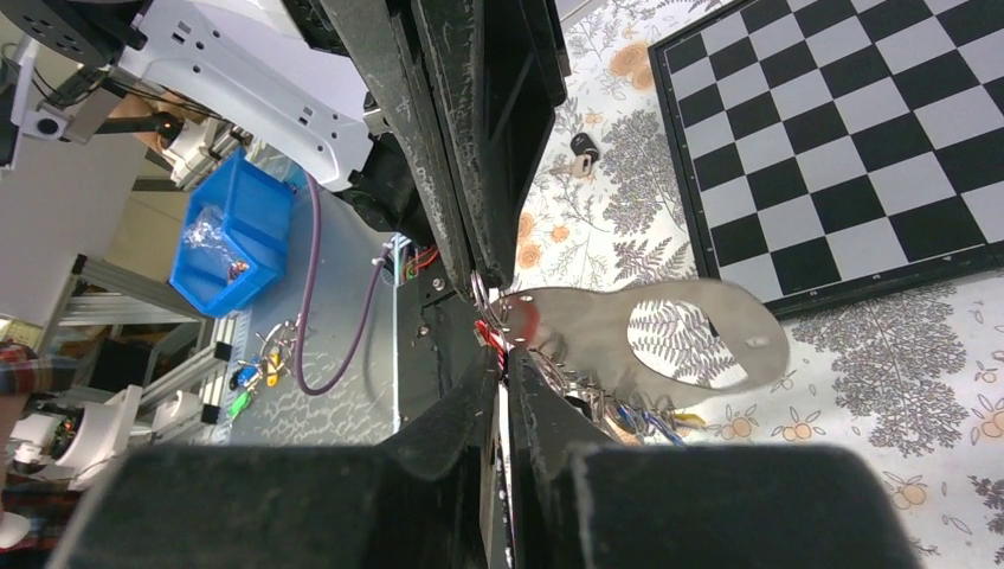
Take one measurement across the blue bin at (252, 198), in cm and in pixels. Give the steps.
Real span ≈ 25.0 cm
Edges: (179, 292), (286, 185)
Span in the image = sqrt((286 - 179)^2 + (292 - 185)^2) = 151 px
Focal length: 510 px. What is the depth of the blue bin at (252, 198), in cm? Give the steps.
Distance from the camera = focal length * real span / span in the image = 510 * 25.0 / 151 = 84.4 cm
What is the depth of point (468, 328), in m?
0.54
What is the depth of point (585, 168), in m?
0.52
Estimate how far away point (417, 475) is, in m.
0.04
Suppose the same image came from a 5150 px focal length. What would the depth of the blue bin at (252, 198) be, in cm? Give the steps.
Distance from the camera = focal length * real span / span in the image = 5150 * 25.0 / 151 = 852.6 cm
